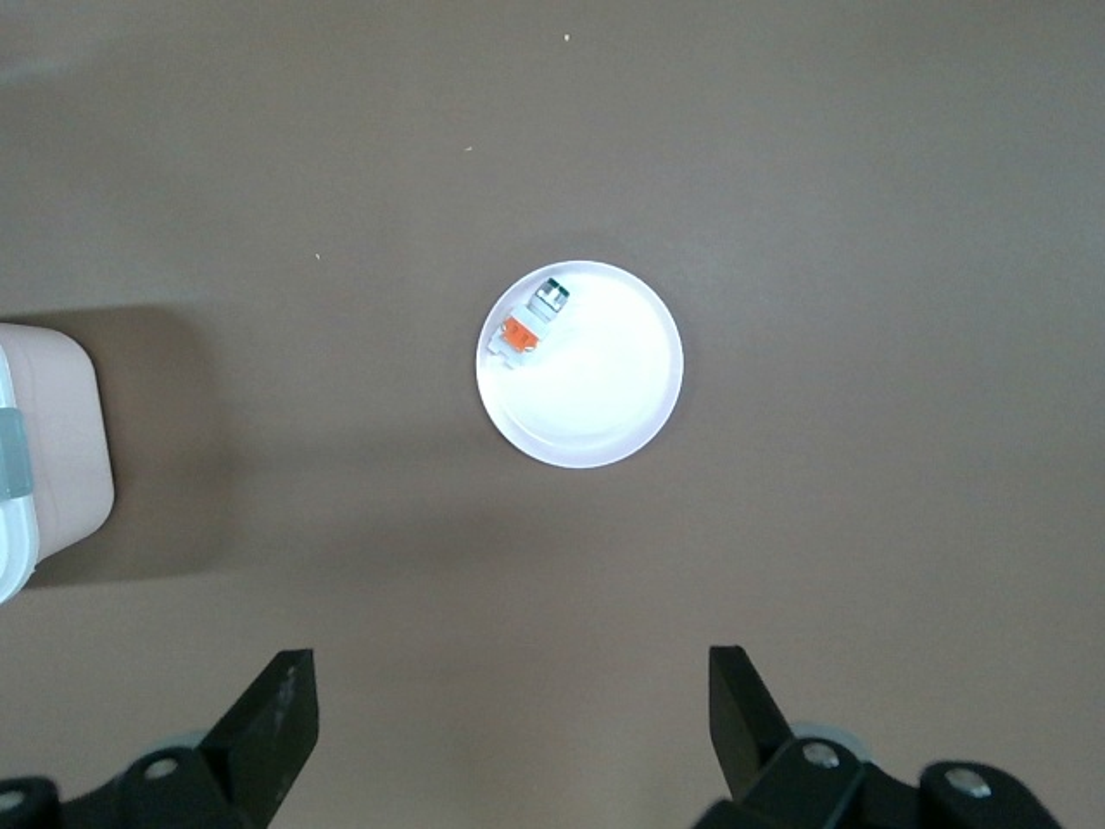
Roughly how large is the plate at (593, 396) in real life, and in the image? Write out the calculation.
Actual span ≈ 18.4 cm
Opposite edges: (580, 261), (580, 467)
Span in the image = 467 - 261 = 206 px
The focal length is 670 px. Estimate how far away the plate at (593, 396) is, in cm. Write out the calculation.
Distance from the camera = focal length × actual span / span in the image = 670 × 18.4 / 206 = 59.8 cm
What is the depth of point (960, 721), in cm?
64.5
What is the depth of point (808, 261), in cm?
60.0
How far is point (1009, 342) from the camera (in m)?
0.605
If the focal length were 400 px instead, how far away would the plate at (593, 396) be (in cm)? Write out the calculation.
Distance from the camera = focal length × actual span / span in the image = 400 × 18.4 / 206 = 35.7 cm
